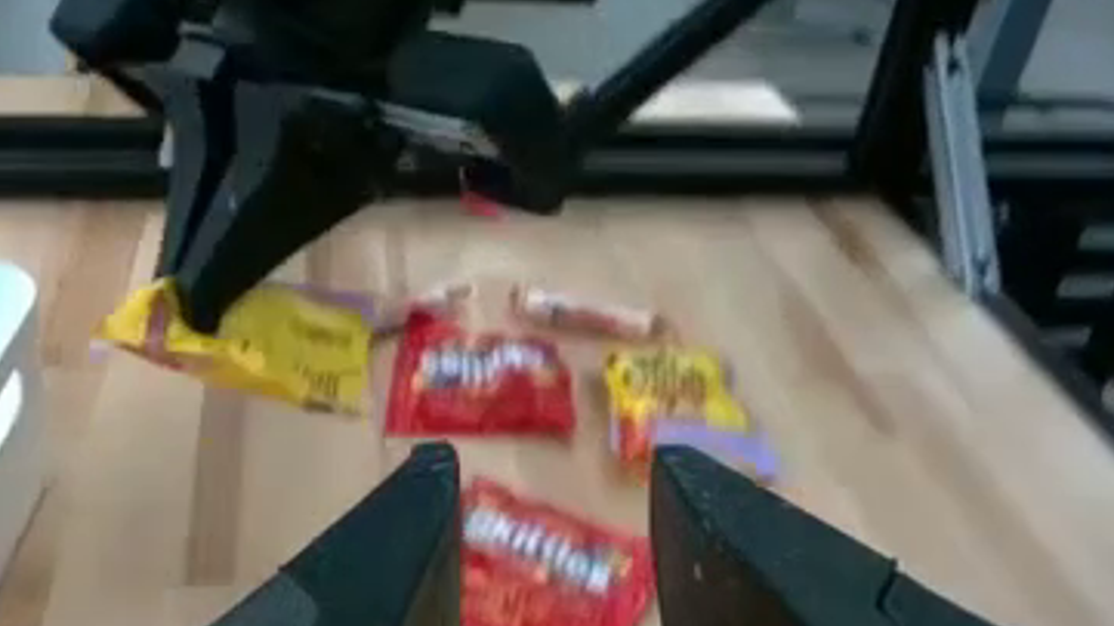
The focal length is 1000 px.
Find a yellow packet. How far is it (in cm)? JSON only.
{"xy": [285, 353], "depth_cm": 30.2}
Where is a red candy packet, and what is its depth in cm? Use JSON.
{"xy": [560, 575], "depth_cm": 36.3}
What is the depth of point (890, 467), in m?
0.431
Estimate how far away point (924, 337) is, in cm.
51.4
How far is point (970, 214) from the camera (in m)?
0.571
